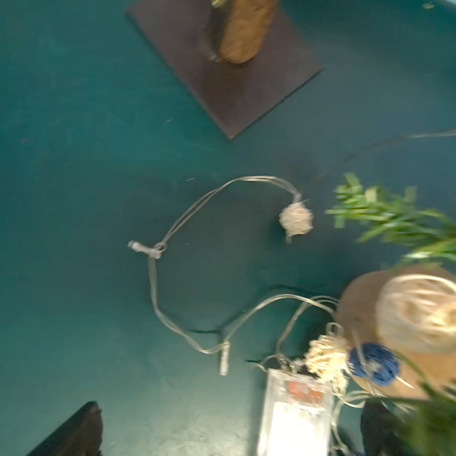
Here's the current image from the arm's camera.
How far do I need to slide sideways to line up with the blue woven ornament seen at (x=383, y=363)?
0.099 m to the right
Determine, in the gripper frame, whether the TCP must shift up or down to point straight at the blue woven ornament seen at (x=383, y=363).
down
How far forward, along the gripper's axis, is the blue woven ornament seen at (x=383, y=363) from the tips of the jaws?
0.060 m
